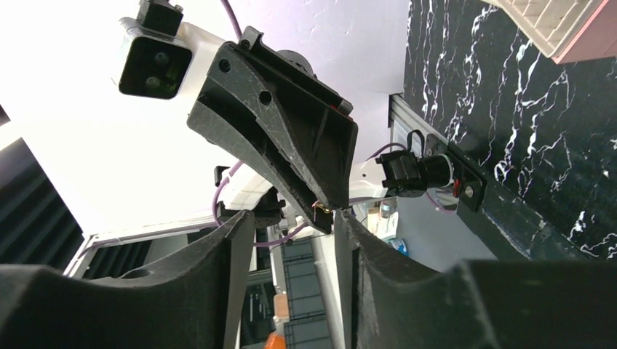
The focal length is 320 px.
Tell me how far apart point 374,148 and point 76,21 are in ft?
2.554

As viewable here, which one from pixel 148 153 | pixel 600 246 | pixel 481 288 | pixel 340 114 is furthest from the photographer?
pixel 148 153

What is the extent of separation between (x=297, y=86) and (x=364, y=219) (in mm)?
1026

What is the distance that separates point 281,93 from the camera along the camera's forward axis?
0.659ft

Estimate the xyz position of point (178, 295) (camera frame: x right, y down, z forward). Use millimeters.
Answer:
(-27, 25, 66)

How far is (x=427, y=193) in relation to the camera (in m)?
0.733

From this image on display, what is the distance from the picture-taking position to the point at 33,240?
229.0 centimetres

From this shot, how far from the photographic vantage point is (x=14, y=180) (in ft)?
7.279

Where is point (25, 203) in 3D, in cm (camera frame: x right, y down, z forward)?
(-205.8, 19.0, 226.0)

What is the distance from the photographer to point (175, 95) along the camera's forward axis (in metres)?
0.220

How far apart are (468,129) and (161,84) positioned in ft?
1.634

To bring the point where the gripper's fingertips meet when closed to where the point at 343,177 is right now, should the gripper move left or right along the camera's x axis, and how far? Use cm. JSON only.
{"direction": "right", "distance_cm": 2.7}

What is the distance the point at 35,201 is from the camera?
2340 millimetres

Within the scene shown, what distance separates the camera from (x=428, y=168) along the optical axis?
23.28 inches

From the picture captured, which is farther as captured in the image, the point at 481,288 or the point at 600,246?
the point at 600,246

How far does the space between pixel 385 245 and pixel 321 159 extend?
3.56 inches

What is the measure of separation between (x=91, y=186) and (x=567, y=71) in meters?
1.045

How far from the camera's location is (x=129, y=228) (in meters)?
0.956

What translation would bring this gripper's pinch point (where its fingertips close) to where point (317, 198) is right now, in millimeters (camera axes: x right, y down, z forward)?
(13, -6, 28)

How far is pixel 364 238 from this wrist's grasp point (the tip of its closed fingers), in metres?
0.054

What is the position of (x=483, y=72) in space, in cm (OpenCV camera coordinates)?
(26.8, -16.2, 48.0)

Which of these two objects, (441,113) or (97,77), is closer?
(441,113)

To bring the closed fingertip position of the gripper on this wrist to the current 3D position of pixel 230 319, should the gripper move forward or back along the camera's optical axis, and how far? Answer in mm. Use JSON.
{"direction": "back", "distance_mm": 42}

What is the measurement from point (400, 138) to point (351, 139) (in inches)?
26.81

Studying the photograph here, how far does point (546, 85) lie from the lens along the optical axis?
373 mm

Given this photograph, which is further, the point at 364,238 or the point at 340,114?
the point at 340,114

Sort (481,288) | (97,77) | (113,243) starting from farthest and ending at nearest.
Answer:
(113,243)
(97,77)
(481,288)
